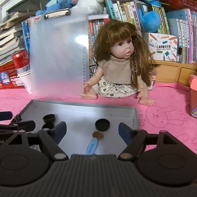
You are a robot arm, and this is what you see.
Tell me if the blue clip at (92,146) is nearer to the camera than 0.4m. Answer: yes
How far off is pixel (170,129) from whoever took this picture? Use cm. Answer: Depth: 22.9cm.
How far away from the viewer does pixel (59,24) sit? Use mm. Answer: That's 316mm.
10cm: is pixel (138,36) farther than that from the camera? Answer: yes
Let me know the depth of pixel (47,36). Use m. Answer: Somewhere near 0.332m.
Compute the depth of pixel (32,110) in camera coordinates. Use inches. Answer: The depth is 12.0in.
